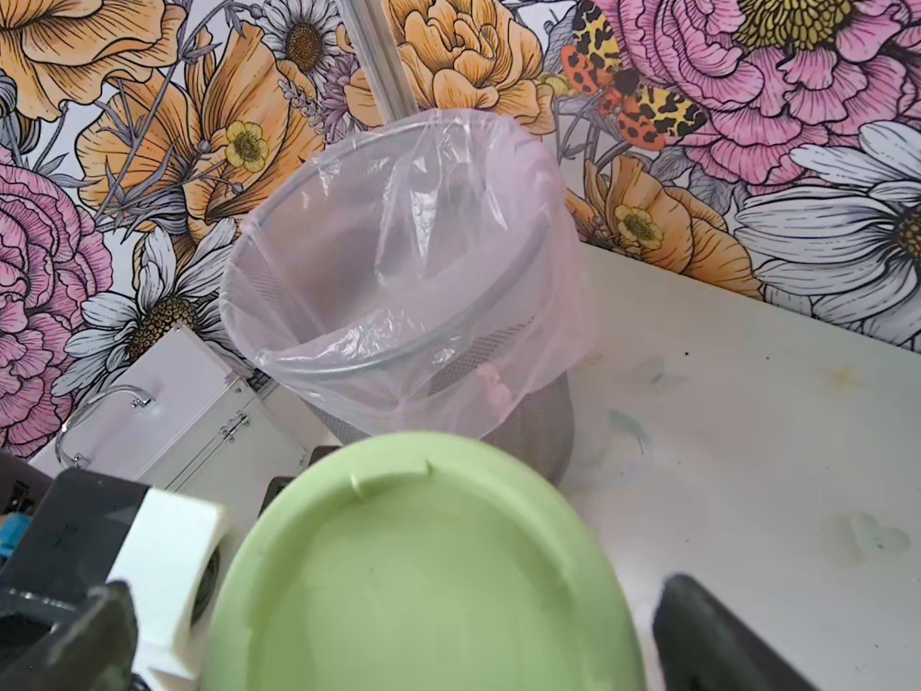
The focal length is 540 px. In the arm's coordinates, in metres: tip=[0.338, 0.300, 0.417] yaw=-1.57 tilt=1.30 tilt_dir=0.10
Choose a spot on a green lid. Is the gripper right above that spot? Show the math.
Green lid: pixel (422, 620)
Where the gripper would land: (430, 633)
Offset right in the image ~ -0.001 m
Offset up in the image ~ 0.002 m
Image right, in the arm's axes = (cos(yaw), sin(yaw)) = (cos(-1.57), sin(-1.57)) = (0.001, -1.000)
Image up, in the arm's axes = (-sin(yaw), cos(yaw)) = (1.000, 0.001)
Move = offset right * image right + offset up * image up = -0.001 * (0.001, -1.000) + 0.002 * (1.000, 0.001) = (0.002, 0.001) m
New position = tip + move = (0.338, 0.300) + (0.002, 0.001) = (0.340, 0.301) m
Length of the move = sqrt(0.002**2 + 0.001**2) = 0.002 m
Lined up (within 0.02 m)? 0.002 < 0.02, so yes
